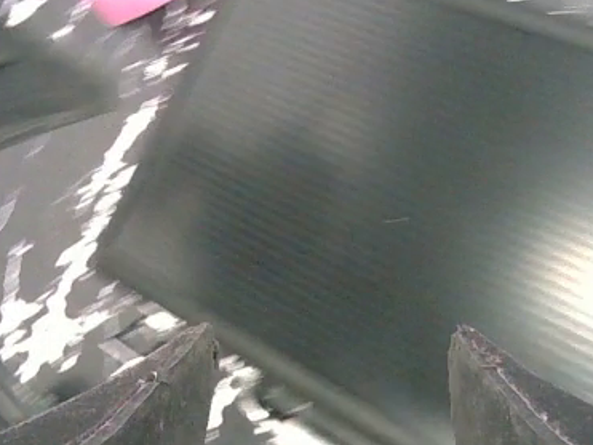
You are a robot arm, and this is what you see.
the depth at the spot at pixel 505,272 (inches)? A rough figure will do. Looks like 10 inches.
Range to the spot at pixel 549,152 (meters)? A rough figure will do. Close to 0.26 meters.
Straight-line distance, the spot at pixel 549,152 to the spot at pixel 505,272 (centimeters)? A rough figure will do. Approximately 5 centimeters.
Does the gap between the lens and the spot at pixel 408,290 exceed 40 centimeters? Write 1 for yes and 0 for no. 0
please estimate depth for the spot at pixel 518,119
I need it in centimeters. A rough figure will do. Somewhere near 26 centimeters.
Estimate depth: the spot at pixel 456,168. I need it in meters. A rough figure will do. It's 0.27 meters away.
